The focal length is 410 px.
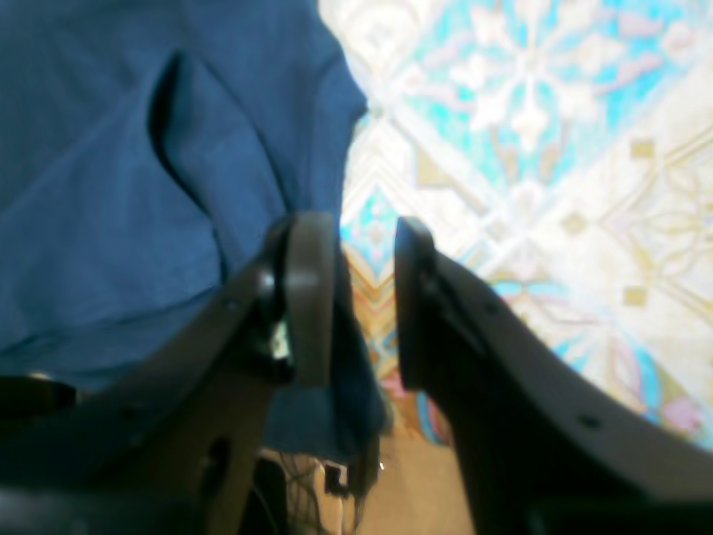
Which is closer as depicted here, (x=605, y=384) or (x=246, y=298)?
(x=246, y=298)

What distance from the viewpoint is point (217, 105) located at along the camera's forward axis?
20.8 cm

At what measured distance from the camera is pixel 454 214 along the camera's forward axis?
170 mm

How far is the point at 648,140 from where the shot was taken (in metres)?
0.147

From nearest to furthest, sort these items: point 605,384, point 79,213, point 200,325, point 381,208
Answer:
1. point 200,325
2. point 605,384
3. point 381,208
4. point 79,213

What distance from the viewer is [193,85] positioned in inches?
8.41

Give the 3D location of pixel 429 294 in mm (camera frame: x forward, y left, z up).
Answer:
(89, -16, -6)

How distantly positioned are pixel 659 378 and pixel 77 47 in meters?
0.341

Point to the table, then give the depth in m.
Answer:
(622, 186), 0.150 m

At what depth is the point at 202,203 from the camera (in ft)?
0.687

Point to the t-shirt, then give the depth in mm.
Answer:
[65,186], 235 mm

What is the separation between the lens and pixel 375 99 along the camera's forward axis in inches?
7.17

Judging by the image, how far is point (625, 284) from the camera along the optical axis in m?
0.149

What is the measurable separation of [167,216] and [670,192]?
0.223 m

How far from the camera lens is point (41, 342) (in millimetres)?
235

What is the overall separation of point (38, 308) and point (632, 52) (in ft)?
1.043

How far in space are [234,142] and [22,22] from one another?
7.40 inches

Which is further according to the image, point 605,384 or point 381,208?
point 381,208

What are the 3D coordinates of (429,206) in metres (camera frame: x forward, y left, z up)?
(0.173, -0.031, 0.026)
